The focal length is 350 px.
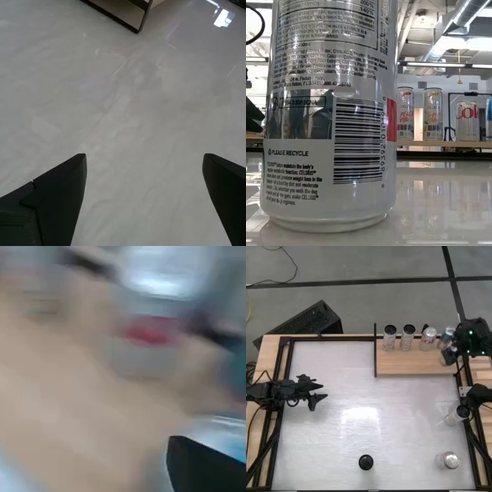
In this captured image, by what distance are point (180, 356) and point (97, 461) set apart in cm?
12.5

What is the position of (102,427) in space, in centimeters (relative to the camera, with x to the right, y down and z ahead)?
(-1.9, 5.1, 30.9)

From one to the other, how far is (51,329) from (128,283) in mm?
136

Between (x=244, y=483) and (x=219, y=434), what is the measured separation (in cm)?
10.6

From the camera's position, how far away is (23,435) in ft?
0.969

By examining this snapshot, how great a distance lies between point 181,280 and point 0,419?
187 mm

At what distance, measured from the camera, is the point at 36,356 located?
32.5 cm

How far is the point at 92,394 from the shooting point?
31.9cm

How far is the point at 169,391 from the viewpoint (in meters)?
0.329

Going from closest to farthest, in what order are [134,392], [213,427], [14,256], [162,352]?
[213,427]
[14,256]
[162,352]
[134,392]

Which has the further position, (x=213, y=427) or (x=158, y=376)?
(x=158, y=376)

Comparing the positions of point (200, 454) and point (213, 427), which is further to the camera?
point (213, 427)

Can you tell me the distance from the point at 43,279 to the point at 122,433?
146 millimetres

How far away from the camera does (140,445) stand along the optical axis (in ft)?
1.005

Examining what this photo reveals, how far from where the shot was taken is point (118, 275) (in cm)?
22.3

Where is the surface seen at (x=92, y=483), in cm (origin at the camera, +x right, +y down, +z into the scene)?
(-2.6, 9.6, 28.7)

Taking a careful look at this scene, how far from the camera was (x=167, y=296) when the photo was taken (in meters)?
0.222

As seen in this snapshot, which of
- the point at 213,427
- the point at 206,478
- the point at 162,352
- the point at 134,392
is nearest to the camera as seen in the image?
the point at 206,478

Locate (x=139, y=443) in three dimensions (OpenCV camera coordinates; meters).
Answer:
(0.012, 0.064, 0.307)

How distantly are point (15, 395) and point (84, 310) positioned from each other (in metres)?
0.109

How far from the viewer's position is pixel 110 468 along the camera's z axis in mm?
294

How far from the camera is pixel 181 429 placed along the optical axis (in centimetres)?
31.7

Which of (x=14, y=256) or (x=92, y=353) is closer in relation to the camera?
(x=14, y=256)
